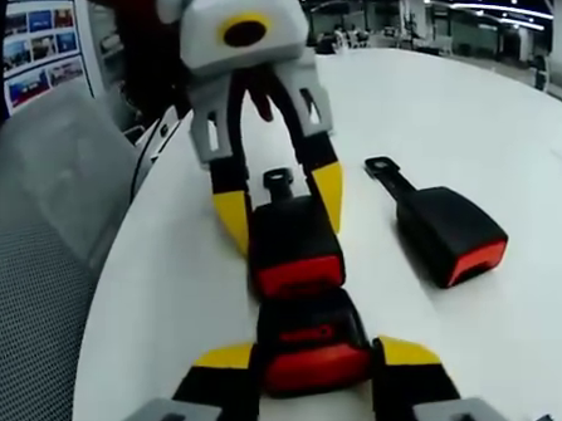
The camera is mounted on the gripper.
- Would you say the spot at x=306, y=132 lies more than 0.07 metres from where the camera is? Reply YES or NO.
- YES
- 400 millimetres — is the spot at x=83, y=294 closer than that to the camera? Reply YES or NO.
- YES
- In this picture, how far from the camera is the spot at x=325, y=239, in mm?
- roughly 138 millimetres
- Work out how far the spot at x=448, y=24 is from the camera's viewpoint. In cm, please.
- roughly 361.2 centimetres
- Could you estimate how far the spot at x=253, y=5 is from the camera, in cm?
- roughly 10.4 centimetres
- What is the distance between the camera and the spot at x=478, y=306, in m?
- roughly 0.113 metres
